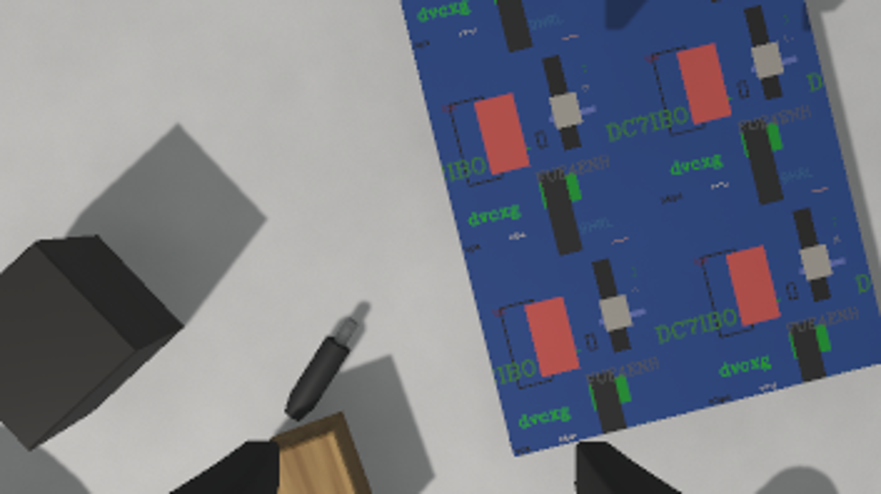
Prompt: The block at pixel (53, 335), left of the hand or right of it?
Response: left

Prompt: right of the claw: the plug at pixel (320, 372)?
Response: nope

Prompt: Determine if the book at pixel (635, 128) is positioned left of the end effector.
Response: nope

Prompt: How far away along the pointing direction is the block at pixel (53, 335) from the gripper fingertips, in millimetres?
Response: about 96 mm

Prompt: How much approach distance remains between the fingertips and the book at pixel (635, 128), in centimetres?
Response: about 13.7 cm

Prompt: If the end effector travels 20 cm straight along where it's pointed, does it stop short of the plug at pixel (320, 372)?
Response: nope

